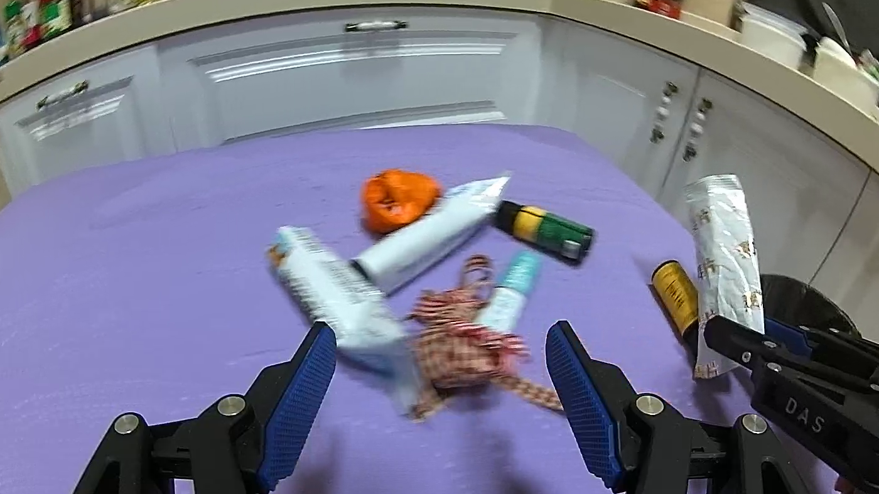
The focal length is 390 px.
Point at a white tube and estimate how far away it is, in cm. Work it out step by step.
Position in the image: (434, 235)
Edges: (426, 213), (453, 251)
Size in the image = √((453 - 426)² + (251 - 213)²) = 47 px
True size ≈ 2.9 cm
Depth = focal length · true size / size in the image = 390 · 2.9 / 47 = 24.1 cm
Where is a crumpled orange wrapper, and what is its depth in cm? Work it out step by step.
Position in the image: (400, 199)
Edges: (362, 214), (434, 178)
Size in the image = √((434 - 362)² + (214 - 178)²) = 80 px
True size ≈ 5.6 cm
Depth = focal length · true size / size in the image = 390 · 5.6 / 80 = 27.3 cm
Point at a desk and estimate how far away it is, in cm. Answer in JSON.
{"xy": [126, 265], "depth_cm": 21.4}
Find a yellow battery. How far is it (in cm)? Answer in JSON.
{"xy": [677, 294], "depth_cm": 21.1}
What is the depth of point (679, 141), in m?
0.587
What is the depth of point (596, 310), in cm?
22.0
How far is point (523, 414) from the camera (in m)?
0.166
